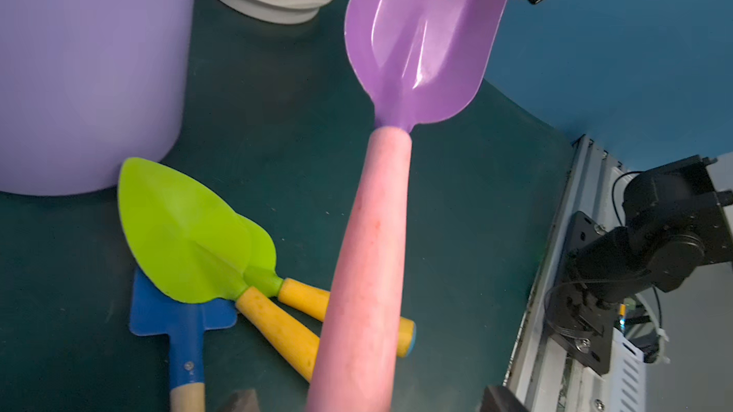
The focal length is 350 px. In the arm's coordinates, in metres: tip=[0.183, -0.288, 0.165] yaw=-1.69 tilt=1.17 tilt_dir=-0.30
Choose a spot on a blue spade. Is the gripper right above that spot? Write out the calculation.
Blue spade: pixel (173, 316)
Spot straight below the gripper: (372, 386)
Gap right in the picture ≈ -0.072 m
Gap up in the picture ≈ 0.055 m
Picture right, in the arm's axes = (cos(yaw), sin(yaw)) = (cos(-1.69), sin(-1.69)) = (-0.119, -0.993)
Picture up, in the arm's axes = (-sin(yaw), cos(yaw)) = (0.993, -0.119)
Move = gap right * picture right + gap up * picture up = -0.072 * (-0.119, -0.993) + 0.055 * (0.993, -0.119) = (0.063, 0.065) m
Goal = tip + move = (0.183, -0.288) + (0.063, 0.065) = (0.246, -0.223) m
Distance to move = sqrt(0.063^2 + 0.065^2) = 0.091 m
Lined up (within 0.02 m)? 0.091 >= 0.02, so no
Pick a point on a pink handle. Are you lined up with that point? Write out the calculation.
Pink handle: pixel (367, 290)
Spot straight below the gripper: (372, 386)
Gap right in the picture ≈ -0.007 m
Gap up in the picture ≈ 0.019 m
Picture right, in the arm's axes = (cos(yaw), sin(yaw)) = (cos(-1.69), sin(-1.69)) = (-0.119, -0.993)
Picture up, in the arm's axes = (-sin(yaw), cos(yaw)) = (0.993, -0.119)
Move = gap right * picture right + gap up * picture up = -0.007 * (-0.119, -0.993) + 0.019 * (0.993, -0.119) = (0.020, 0.005) m
Goal = tip + move = (0.183, -0.288) + (0.020, 0.005) = (0.203, -0.283) m
Distance to move = sqrt(0.020^2 + 0.005^2) = 0.021 m
Lined up (within 0.02 m)? 0.021 >= 0.02, so no
